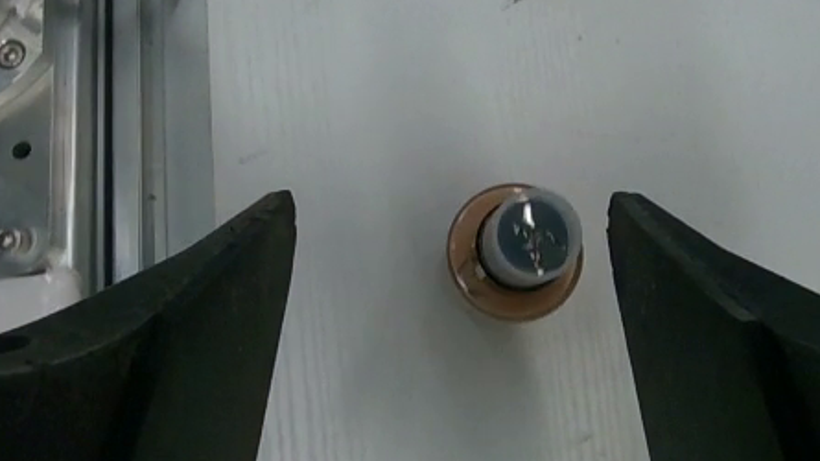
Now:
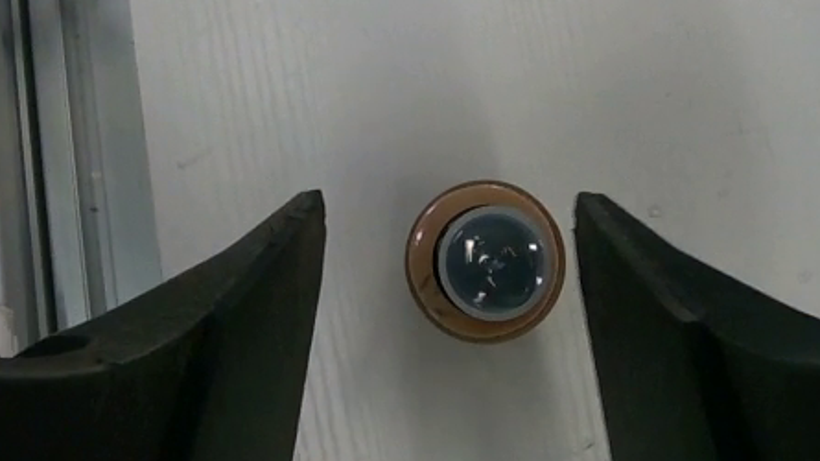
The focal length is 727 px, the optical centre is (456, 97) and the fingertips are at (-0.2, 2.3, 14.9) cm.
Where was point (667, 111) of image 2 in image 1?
[671, 147]
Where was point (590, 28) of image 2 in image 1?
[608, 70]
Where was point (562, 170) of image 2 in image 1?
[578, 189]
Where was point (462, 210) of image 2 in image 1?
[500, 200]
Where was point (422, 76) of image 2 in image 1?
[460, 99]
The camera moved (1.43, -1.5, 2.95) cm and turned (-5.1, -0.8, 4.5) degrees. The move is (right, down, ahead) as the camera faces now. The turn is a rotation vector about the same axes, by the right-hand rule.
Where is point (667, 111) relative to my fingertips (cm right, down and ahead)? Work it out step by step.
Match in image 1: (671, 147)
Lens distortion: small
Without the rotation = (671, 147) rotated by (5.1, 0.8, -4.5) degrees = (683, 65)
Parallax in y = 65 - 111 = -46 px
Pixels from centre = 65 - 97 = -32 px
Depth = (focal length · move down - pixels from centre · move ahead) / parallax = (727 · (-1.5) - (-32) · 2.95) / (-46) = (-1090.5 - (-94.4)) / (-46) = -996.1 / (-46) = 21.7 cm
Right of the camera = (x - centre x) · depth / focal length = (667 - 456) · 21.7 / 727 = 6.3 cm
Down from the camera = (y - centre y) · depth / focal length = (111 - 97) · 21.7 / 727 = 0.4 cm
From the fingertips = (right, down, depth) - fingertips = (6.3, 0.4, 21.7) - (-0.2, 2.3, 14.9) = (6.5, -1.9, 6.8) cm
Between the fingers? no
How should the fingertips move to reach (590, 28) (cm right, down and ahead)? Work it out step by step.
Match in image 1: (608, 70)
Lens distortion: small
Without the rotation = (608, 70) rotated by (5.1, 0.8, -4.5) degrees = (615, -8)
Parallax in y = -8 - 28 = -36 px
Pixels from centre = -8 - 97 = -105 px
Depth = (focal length · move down - pixels from centre · move ahead) / parallax = (727 · (-1.5) - (-105) · 2.95) / (-36) = (-1090.5 - (-309.75)) / (-36) = -780.75 / (-36) = 21.7 cm
Right of the camera = (x - centre x) · depth / focal length = (590 - 456) · 21.7 / 727 = 4.0 cm
Down from the camera = (y - centre y) · depth / focal length = (28 - 97) · 21.7 / 727 = -2.1 cm
From the fingertips = (right, down, depth) - fingertips = (4.0, -2.1, 21.7) - (-0.2, 2.3, 14.9) = (4.2, -4.4, 6.8) cm
Between the fingers? no
